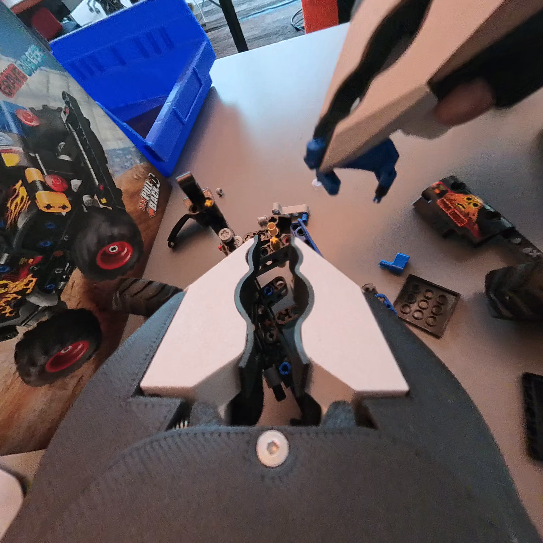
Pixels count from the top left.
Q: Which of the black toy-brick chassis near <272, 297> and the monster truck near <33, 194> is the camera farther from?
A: The monster truck.
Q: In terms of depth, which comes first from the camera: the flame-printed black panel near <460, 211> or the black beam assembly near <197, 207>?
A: The black beam assembly.
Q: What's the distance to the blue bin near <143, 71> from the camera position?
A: Roughly 39.6 cm.
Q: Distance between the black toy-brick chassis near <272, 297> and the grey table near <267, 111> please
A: Roughly 27.7 cm.
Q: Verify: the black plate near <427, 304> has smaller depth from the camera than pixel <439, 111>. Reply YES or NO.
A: NO.
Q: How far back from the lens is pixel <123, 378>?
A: Roughly 6.6 cm.
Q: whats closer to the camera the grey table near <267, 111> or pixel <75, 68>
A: The grey table near <267, 111>.
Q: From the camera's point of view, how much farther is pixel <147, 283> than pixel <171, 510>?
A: Roughly 14.4 cm.
